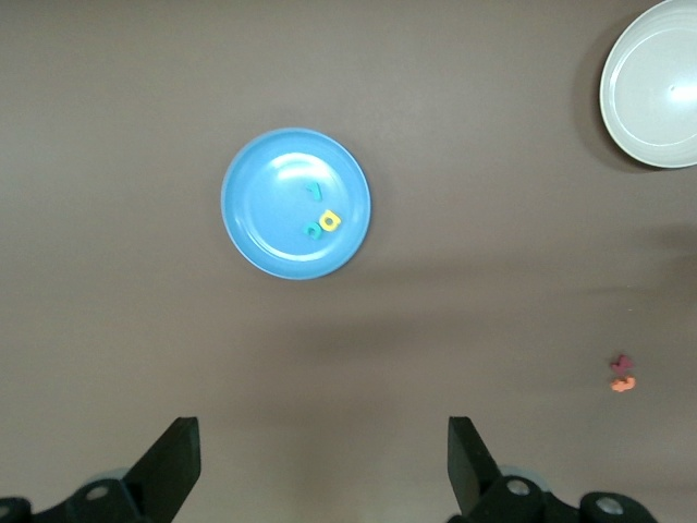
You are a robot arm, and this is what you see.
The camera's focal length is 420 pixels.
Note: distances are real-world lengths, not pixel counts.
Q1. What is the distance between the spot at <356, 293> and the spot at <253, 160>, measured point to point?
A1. 9.0 inches

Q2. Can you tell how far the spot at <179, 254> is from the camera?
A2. 23.6 inches

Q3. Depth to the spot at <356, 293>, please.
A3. 23.6 inches

